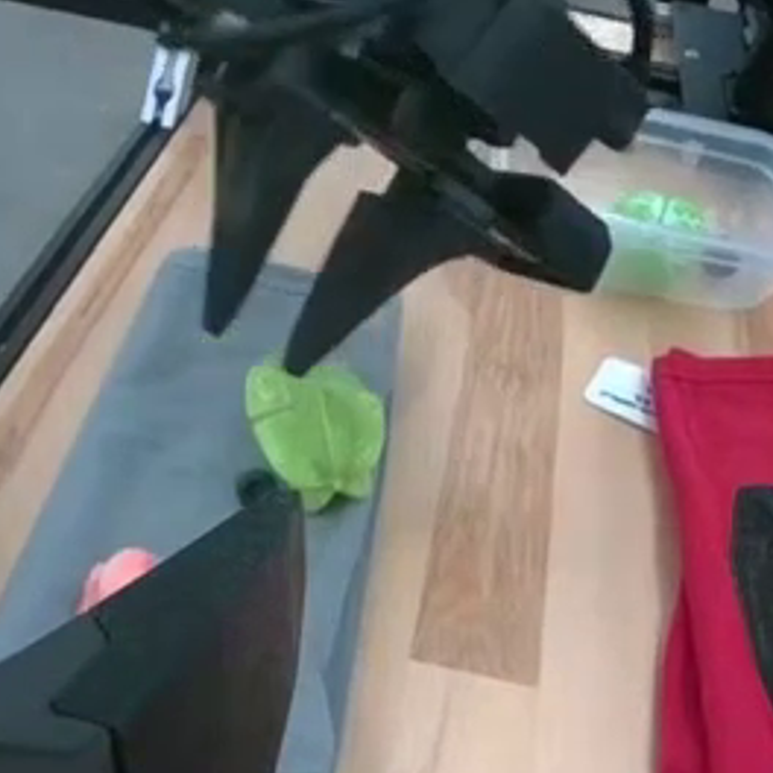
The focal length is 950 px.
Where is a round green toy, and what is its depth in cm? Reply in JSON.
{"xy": [645, 270], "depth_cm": 48.6}
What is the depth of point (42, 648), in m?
0.068
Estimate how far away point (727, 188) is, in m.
0.561
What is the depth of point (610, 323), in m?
0.483
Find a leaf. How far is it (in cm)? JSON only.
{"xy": [320, 423], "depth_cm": 35.5}
